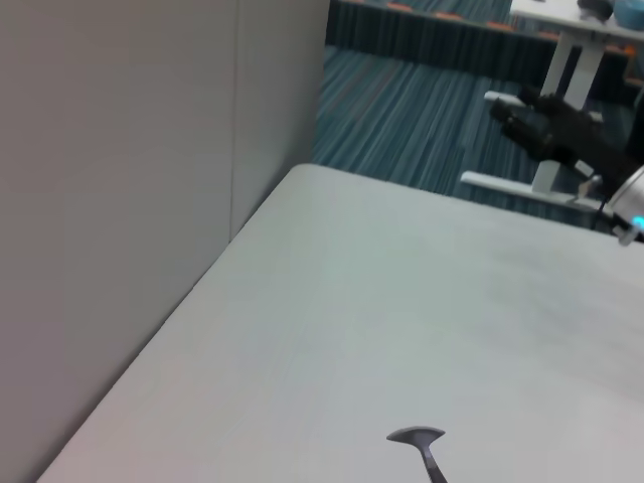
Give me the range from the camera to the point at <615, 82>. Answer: 253.5 centimeters
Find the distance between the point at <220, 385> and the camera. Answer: 53.4 centimeters
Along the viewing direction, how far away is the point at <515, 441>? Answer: 51.3 centimeters
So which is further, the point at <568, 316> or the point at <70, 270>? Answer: the point at <568, 316>
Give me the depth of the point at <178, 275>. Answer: 58.9 centimeters
